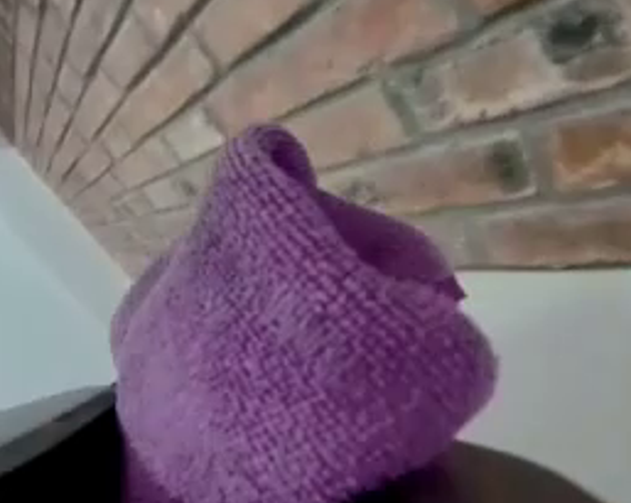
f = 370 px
<question>How much distance separates the camera from point column 25, row 45?
[1] 24.5 cm
[2] 41.0 cm
[3] 14.7 cm</question>
<answer>2</answer>
<question>which one is more distant point column 330, row 185 or point column 475, row 33
[1] point column 330, row 185
[2] point column 475, row 33</question>
<answer>1</answer>
<question>Taking point column 128, row 6 as the reference, how far behind it is point column 69, row 94 in depth?
[1] 18.1 cm
[2] 26.9 cm</question>
<answer>1</answer>
